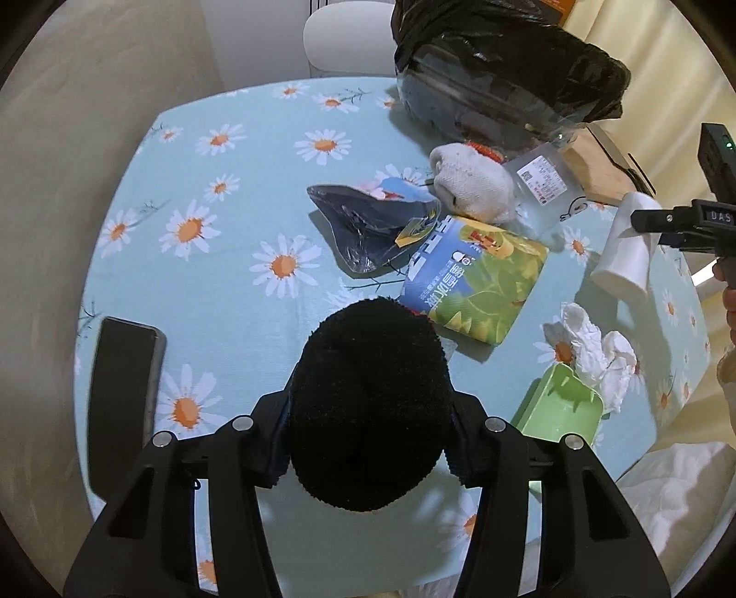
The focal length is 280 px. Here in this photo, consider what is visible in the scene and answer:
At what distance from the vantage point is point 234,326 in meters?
0.186

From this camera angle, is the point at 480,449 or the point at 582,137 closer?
the point at 480,449

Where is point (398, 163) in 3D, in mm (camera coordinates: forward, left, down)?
(261, -32, -137)

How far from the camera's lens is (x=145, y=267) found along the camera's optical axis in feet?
0.642

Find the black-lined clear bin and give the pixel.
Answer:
(497, 88)

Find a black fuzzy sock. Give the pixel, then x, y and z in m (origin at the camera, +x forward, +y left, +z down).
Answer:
(368, 405), at (0.073, 0.000, 0.029)

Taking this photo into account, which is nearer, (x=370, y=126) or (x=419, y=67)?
(x=419, y=67)

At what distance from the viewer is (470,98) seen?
0.195 metres

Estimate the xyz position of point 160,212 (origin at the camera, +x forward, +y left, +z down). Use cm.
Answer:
(21.9, 20.7, -8.8)

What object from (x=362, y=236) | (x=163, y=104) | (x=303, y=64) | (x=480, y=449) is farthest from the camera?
(x=303, y=64)

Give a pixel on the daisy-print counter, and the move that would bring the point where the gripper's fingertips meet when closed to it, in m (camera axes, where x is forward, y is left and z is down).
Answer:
(221,285), offset (0.066, 0.111, -0.045)

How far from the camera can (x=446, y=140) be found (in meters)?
0.285

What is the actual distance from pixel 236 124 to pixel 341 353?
1.116 ft

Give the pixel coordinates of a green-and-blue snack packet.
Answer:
(479, 281)

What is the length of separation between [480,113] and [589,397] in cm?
26.2

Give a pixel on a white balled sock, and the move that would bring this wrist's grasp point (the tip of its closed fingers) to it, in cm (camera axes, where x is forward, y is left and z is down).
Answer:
(469,184), offset (6.8, -8.1, -12.5)

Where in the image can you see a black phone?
(124, 396)

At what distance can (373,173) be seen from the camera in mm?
252

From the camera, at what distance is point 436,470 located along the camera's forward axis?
0.530 ft

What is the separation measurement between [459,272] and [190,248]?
0.216m

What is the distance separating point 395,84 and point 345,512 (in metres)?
0.504

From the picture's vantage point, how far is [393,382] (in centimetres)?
7.5

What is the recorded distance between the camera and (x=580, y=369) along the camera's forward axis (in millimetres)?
175
